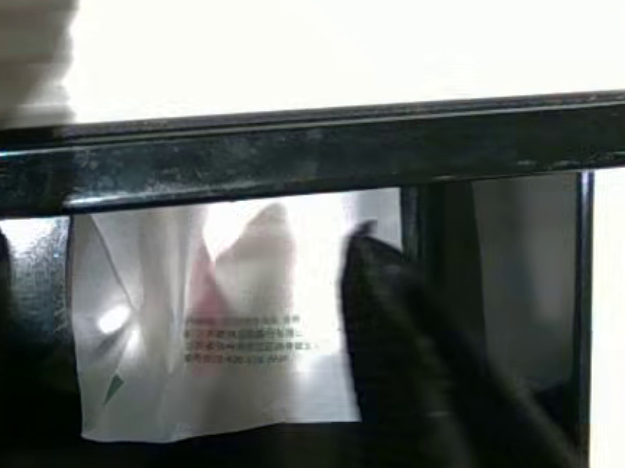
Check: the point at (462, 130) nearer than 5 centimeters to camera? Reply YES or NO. NO
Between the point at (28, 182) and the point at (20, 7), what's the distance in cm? 2 centimeters
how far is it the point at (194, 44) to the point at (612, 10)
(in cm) 5 centimeters
